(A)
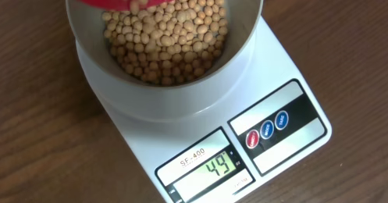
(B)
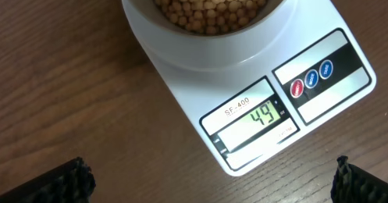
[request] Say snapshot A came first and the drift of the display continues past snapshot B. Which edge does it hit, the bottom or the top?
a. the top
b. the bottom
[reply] a
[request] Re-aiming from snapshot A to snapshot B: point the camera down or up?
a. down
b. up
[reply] a
